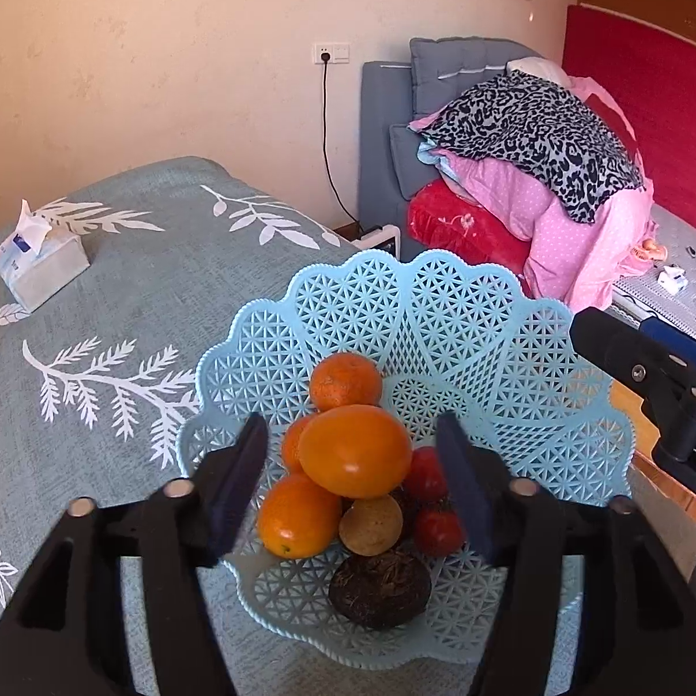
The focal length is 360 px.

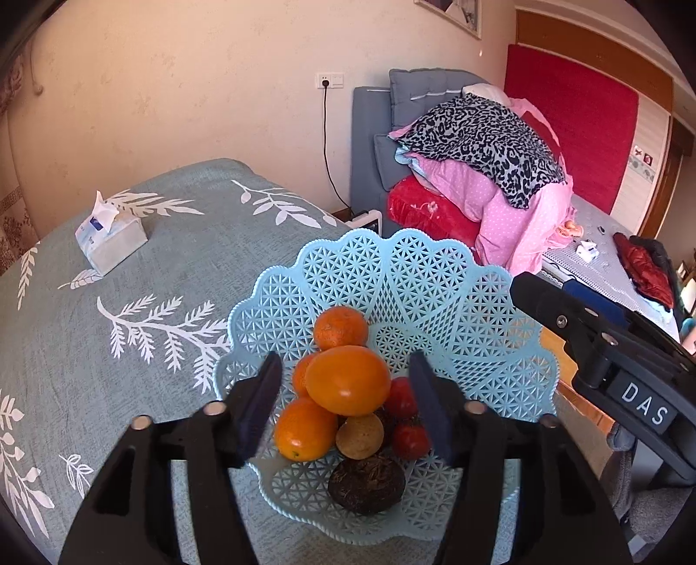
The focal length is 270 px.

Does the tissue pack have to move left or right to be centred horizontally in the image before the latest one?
Right.
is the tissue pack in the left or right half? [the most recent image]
Left.
